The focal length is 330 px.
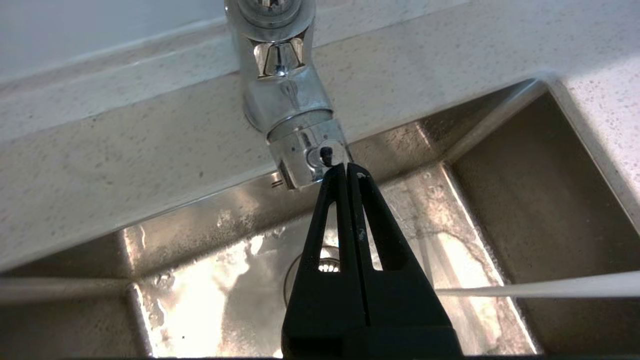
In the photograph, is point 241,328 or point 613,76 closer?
point 613,76

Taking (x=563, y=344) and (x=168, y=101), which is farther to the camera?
(x=563, y=344)

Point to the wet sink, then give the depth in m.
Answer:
(550, 200), 0.299 m

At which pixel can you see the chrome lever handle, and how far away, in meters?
[305,160], 0.174 meters

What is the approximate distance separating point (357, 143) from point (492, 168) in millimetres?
189

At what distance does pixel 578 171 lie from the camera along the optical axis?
266 mm

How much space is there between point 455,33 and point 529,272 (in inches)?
10.58

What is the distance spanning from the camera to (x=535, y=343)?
1.266 ft

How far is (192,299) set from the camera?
15.30 inches

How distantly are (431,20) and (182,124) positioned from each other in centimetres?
22.4

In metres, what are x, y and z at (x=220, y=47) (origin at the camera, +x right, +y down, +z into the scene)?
(-0.072, -0.100, 0.236)

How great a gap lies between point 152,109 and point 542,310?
0.441 metres

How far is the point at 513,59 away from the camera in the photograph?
0.276m

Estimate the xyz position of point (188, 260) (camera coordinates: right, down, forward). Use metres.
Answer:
(-0.159, 0.092, 0.396)

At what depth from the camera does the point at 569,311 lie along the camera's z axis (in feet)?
1.061

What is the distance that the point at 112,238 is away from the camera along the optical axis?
9.27 inches

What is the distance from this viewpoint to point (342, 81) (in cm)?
25.8

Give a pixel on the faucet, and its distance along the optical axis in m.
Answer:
[280, 74], 0.181 m

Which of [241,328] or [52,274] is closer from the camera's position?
[52,274]

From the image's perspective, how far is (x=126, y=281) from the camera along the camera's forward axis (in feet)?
1.223
